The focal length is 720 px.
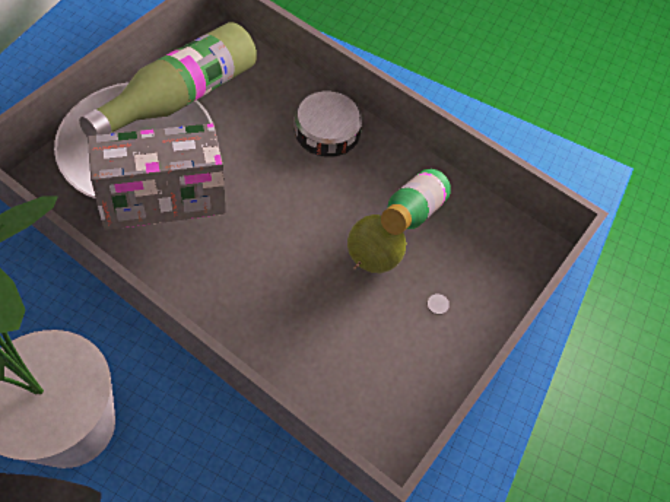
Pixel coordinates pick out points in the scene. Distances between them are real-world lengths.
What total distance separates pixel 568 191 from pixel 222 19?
536mm

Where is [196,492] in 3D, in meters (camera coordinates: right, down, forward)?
(-0.133, 0.233, 0.697)

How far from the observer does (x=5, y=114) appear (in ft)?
2.680

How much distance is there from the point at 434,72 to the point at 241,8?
1.146 m

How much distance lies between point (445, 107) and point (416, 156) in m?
0.099

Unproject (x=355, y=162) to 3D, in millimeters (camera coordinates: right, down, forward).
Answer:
(26, -111, 901)

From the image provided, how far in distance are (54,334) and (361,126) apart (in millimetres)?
436

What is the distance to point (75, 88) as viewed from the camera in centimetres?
87.2

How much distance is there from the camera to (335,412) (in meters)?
0.740

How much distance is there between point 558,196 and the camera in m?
0.818

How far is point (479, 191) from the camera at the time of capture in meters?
0.889

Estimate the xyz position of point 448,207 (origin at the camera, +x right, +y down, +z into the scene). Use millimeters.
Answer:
(140, -53, 875)

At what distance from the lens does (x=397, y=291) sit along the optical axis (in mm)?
814

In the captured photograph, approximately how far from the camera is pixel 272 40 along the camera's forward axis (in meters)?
0.975

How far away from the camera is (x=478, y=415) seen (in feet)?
2.458

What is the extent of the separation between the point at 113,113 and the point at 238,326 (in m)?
0.266

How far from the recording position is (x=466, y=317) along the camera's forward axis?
80.2cm

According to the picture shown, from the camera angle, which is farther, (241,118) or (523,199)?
(241,118)

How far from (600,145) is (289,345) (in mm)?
1444
